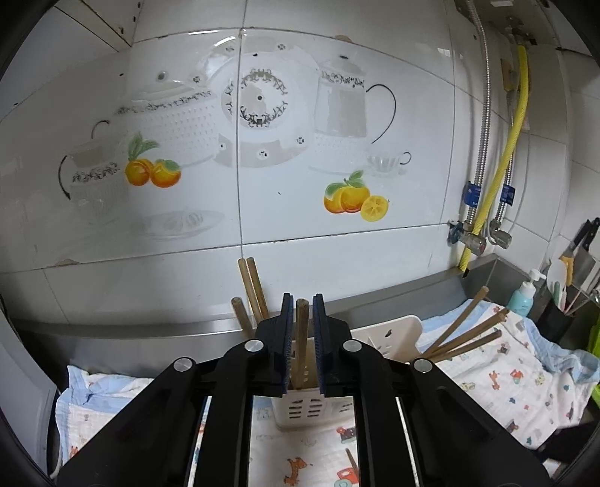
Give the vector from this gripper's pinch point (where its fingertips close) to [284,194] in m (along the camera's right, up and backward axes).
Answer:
(-0.021, 0.088, -0.124)

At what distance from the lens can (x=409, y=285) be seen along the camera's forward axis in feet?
1.262

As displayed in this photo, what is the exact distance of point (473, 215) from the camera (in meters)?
0.336

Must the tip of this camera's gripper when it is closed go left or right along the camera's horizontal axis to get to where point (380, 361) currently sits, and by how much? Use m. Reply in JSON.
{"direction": "right", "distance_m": 0.027}

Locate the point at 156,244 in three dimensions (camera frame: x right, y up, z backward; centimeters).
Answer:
(-16.8, -0.3, -22.8)

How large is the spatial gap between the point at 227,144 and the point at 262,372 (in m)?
0.213

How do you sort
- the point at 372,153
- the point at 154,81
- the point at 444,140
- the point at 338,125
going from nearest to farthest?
the point at 154,81, the point at 338,125, the point at 372,153, the point at 444,140

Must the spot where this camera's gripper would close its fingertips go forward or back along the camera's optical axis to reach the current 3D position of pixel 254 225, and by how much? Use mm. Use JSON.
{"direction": "forward", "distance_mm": 129}

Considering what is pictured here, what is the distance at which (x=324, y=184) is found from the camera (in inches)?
10.44

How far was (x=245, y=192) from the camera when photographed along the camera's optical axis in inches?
9.45

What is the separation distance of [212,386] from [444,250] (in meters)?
0.460

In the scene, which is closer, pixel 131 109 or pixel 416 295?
pixel 131 109

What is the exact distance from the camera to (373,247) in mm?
331

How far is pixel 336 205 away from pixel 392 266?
159 millimetres

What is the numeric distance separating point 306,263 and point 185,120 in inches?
8.89

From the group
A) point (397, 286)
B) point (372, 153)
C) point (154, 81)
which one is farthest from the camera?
point (397, 286)

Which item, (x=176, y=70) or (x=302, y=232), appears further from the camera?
(x=302, y=232)

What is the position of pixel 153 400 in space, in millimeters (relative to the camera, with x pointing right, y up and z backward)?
(-45, -47, -46)

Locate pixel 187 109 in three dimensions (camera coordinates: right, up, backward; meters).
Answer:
(-0.115, 0.133, -0.182)

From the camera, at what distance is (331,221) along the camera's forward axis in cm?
28.9

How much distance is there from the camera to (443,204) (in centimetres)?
34.5

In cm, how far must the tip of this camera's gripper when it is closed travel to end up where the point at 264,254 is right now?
15.6

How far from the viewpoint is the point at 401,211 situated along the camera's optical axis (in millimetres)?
320

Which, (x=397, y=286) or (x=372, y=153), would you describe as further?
(x=397, y=286)

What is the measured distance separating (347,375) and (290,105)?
9.49 inches

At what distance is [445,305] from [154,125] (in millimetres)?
611

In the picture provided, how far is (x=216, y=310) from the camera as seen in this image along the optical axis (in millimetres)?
290
